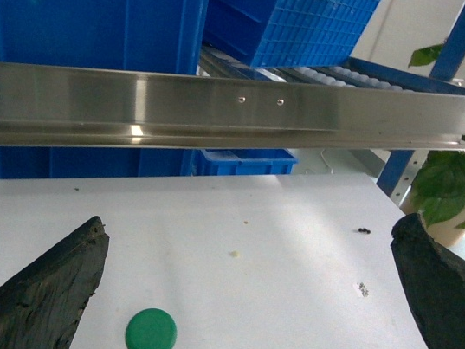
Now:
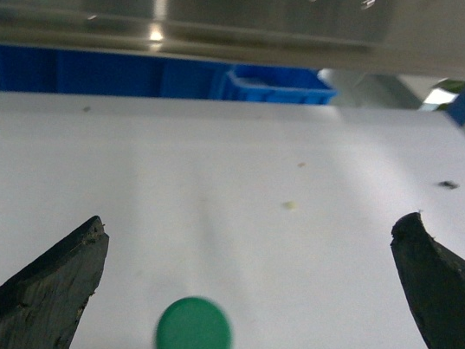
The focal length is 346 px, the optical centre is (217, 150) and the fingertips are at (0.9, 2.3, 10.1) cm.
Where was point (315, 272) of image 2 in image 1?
[251, 302]
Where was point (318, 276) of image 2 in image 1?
[253, 305]
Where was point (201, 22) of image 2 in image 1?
[162, 122]
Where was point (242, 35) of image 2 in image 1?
[193, 129]
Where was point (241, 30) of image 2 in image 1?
[192, 125]
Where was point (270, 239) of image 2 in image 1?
[217, 280]
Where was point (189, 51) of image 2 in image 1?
[155, 142]
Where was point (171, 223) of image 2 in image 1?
[140, 272]
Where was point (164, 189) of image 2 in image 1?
[136, 246]
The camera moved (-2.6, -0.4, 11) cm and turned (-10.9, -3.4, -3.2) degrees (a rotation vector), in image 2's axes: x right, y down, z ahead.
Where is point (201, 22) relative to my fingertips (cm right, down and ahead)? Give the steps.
Same point in image 1: (162, 122)
Lens distortion: small
Without the rotation = (162, 122) rotated by (10.9, 3.4, 3.2) degrees = (185, 52)
Disparity in y = 52 - 22 = 30 px
Pixels from centre = 52 - 150 = -98 px
Depth = (focal length * move down - pixels from centre * move ahead) / disparity = (346 * (-0.4) - (-98) * 11) / 30 = (-138.4 - (-1078)) / 30 = 939.6 / 30 = 31.3 cm
Right of the camera = (x - centre x) * depth / focal length = (201 - 217) * 31.3 / 346 = -1.4 cm
Down from the camera = (y - centre y) * depth / focal length = (22 - 150) * 31.3 / 346 = -11.6 cm
Offset = (right, down, depth) - fingertips = (-1.4, -11.6, 31.3) - (0.9, 2.3, 10.1) = (-2.3, -13.9, 21.2) cm
Between the fingers? no
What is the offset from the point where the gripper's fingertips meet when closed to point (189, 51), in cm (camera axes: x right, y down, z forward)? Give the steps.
Same point in image 1: (155, 142)
Lens distortion: small, but the parallax is too slight for a reliable depth
Depth by eye: about 33.1 cm
Right of the camera = (x - centre x) * depth / focal length = (189 - 217) * 33.1 / 346 = -2.7 cm
Down from the camera = (y - centre y) * depth / focal length = (51 - 150) * 33.1 / 346 = -9.5 cm
Offset = (right, down, depth) - fingertips = (-2.7, -9.5, 33.1) - (0.9, 2.3, 10.1) = (-3.6, -11.8, 23.0) cm
Between the fingers? no
